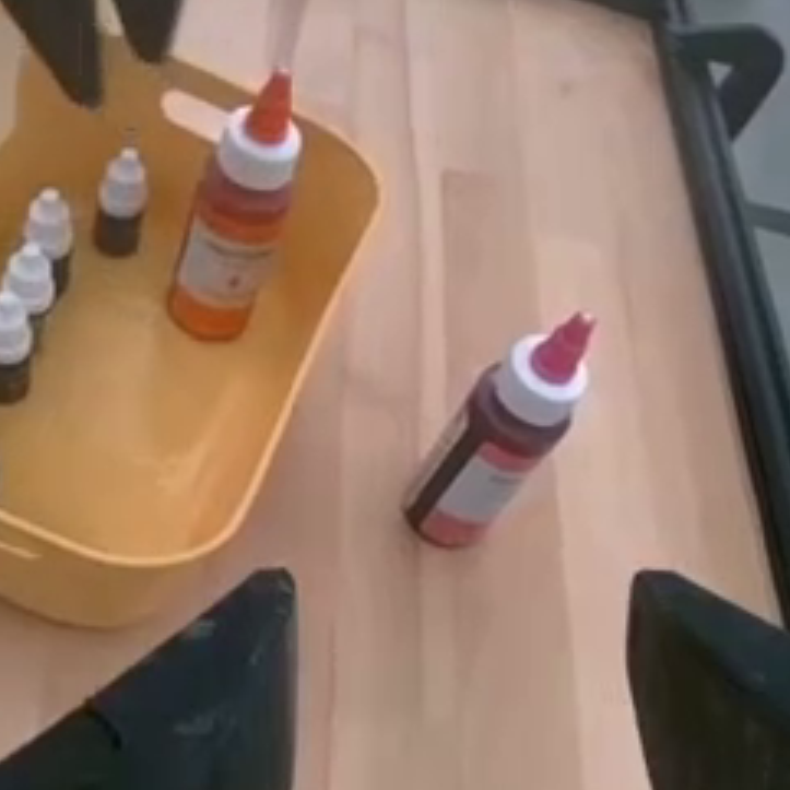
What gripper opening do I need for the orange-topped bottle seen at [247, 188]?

0.032 metres

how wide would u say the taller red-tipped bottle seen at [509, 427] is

0.032 metres

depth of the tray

0.392 metres

